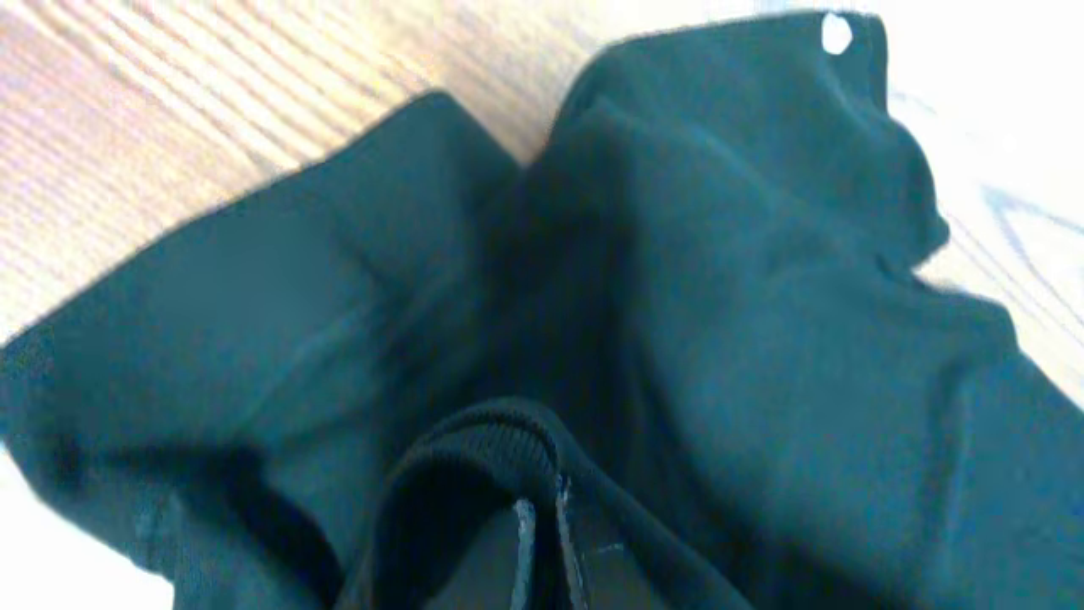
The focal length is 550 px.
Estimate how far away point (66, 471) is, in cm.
16.0
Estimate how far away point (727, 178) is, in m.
0.259
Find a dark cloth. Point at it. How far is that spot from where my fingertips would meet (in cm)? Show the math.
Where the fingertips would meet: at (540, 500), depth ≈ 9.5 cm
Dark cloth: at (597, 366), depth ≈ 22.2 cm
Ahead = object depth - fingertip depth = 22.2 - 9.5 = 12.7 cm
Right of the fingertips ≈ 2.1 cm
Down from the fingertips ≈ -0.9 cm
Distance = sqrt(ahead^2 + right^2 + down^2) = sqrt(12.7^2 + 2.1^2 + (-0.9)^2) = 12.9 cm
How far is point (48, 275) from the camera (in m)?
0.179
